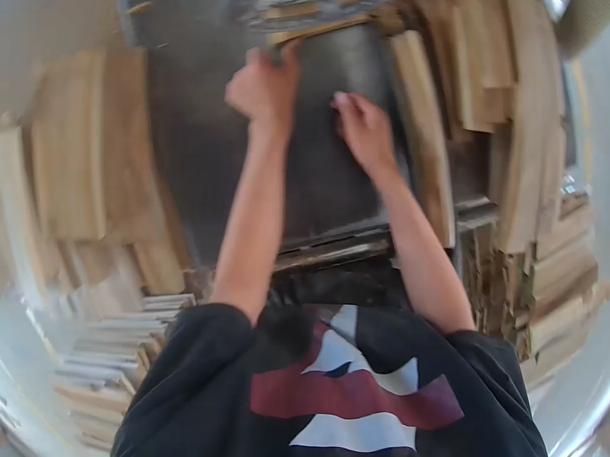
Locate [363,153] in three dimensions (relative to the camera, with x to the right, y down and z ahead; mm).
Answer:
(85, -105, 425)

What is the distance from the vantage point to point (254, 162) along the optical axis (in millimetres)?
420

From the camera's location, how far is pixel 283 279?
0.56 m

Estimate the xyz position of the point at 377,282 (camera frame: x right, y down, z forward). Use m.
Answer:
(0.126, 0.094, 0.517)

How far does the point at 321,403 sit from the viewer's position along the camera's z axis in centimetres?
25.6

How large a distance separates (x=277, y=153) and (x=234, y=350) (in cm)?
27.1

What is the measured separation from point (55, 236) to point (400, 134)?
63.7 cm

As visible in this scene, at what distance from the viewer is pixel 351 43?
438 mm

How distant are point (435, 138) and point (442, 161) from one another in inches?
1.49

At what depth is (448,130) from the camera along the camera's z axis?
0.46 metres

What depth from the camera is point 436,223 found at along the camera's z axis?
0.47 metres

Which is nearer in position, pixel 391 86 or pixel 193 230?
pixel 391 86

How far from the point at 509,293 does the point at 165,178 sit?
3.384 ft

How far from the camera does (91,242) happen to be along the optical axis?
0.47 meters

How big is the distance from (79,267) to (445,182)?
0.69 meters

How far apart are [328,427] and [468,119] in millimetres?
453

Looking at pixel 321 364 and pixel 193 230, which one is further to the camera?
pixel 193 230

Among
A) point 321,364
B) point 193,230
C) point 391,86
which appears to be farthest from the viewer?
point 193,230

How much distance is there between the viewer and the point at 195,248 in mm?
540

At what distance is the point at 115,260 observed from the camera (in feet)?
1.65

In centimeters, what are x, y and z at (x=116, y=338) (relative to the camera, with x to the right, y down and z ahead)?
(-79.9, 50.4, 110.0)

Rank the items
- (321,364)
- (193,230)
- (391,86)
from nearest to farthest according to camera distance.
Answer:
(321,364) → (391,86) → (193,230)
